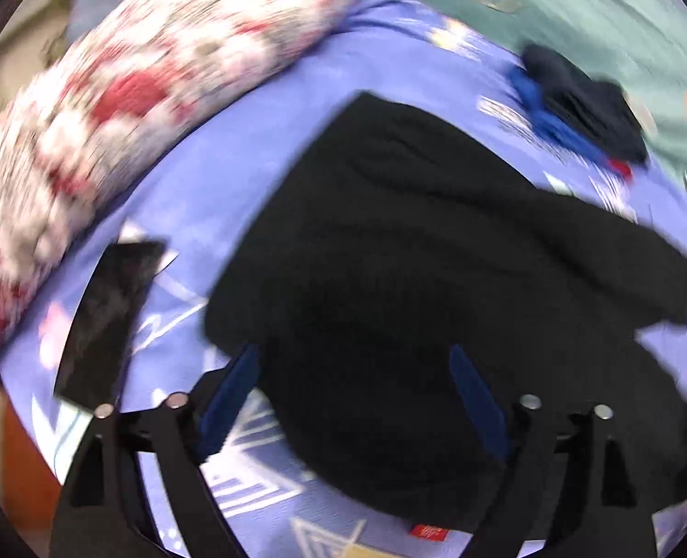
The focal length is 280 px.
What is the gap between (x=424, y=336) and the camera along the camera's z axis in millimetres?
147

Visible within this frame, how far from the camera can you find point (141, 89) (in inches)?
6.53

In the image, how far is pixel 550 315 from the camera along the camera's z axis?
5.81 inches

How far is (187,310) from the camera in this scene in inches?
6.57

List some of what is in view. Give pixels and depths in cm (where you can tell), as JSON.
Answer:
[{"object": "phone", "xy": [108, 316]}, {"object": "black pants", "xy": [422, 251], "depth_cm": 16.5}]

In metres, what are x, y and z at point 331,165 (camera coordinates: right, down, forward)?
(-0.009, -0.083, 0.196)

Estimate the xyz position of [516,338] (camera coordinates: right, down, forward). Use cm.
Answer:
(10.4, 3.7, 14.4)

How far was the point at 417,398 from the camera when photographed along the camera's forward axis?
0.447 feet

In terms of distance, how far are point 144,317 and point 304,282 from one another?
0.121m

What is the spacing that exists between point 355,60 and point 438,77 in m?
0.116

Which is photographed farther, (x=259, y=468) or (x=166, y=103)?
(x=166, y=103)

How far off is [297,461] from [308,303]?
0.090 metres

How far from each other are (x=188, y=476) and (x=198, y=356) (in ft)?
0.404

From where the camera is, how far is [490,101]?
0.902 ft

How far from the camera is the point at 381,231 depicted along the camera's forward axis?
6.75 inches

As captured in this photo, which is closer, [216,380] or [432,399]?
[216,380]

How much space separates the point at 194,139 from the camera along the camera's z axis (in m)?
0.240

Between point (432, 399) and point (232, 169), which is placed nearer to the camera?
point (432, 399)
